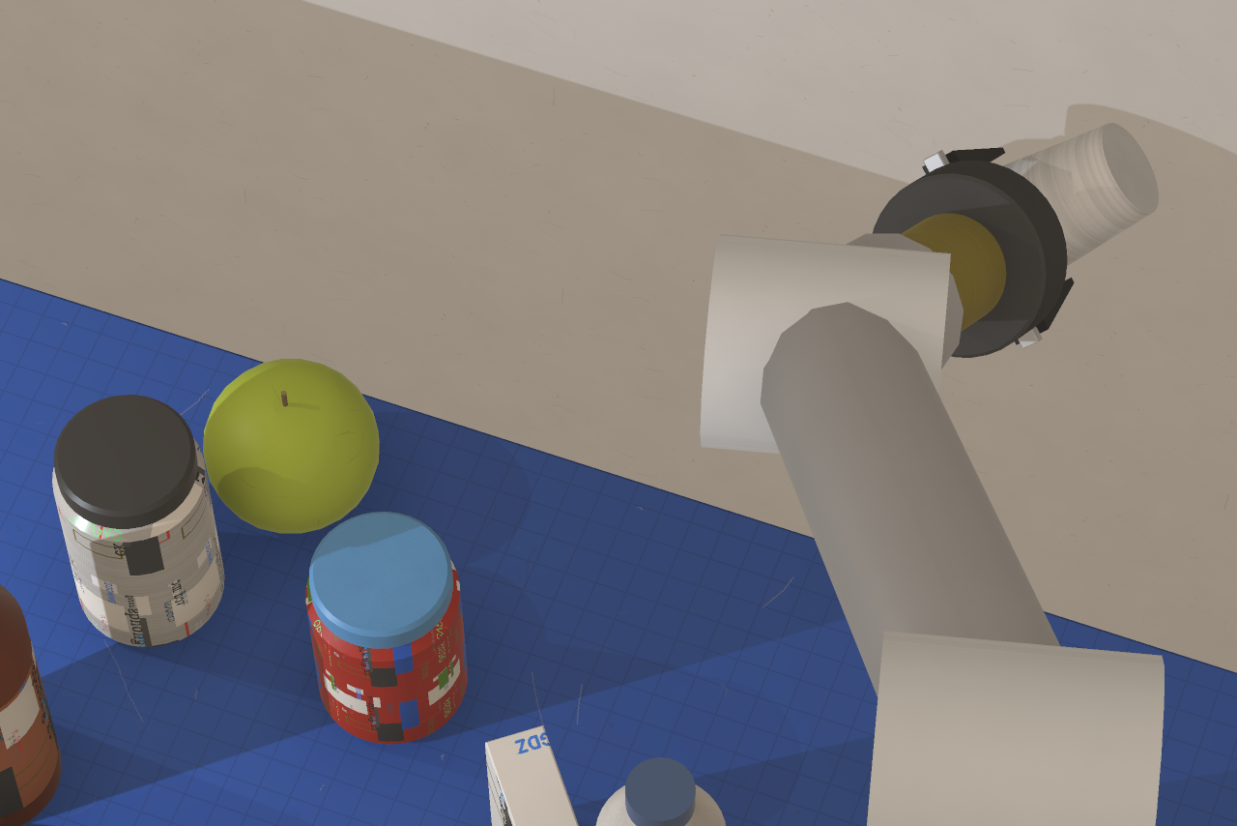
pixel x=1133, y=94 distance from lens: 233 centimeters.
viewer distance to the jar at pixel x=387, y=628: 199 centimeters.
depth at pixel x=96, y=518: 201 centimeters.
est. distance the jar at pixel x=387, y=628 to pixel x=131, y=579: 13 centimeters.
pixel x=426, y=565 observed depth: 201 centimeters.
